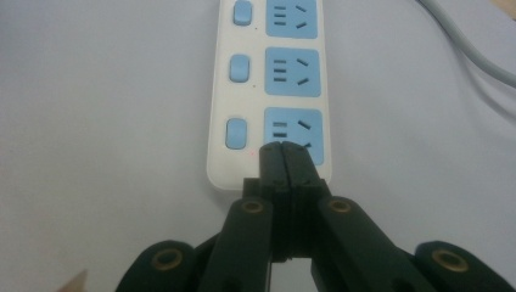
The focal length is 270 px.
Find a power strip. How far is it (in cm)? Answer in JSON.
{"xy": [269, 99], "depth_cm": 15.9}
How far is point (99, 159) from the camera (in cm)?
17.1
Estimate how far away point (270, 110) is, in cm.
15.6
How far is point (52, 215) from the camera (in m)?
0.160
